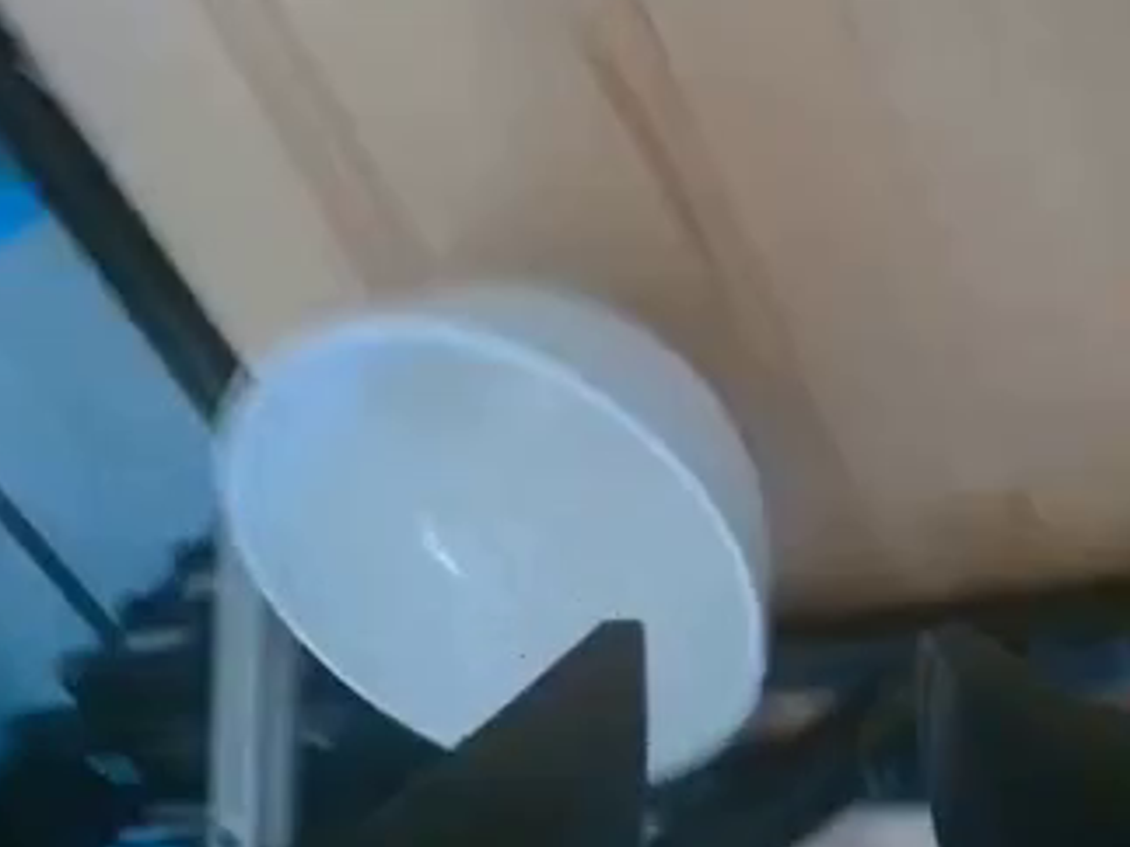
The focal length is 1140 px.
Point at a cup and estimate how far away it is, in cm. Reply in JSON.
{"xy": [467, 523], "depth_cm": 34.0}
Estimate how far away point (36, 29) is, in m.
0.320
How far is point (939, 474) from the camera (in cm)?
31.2
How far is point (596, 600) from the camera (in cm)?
33.5
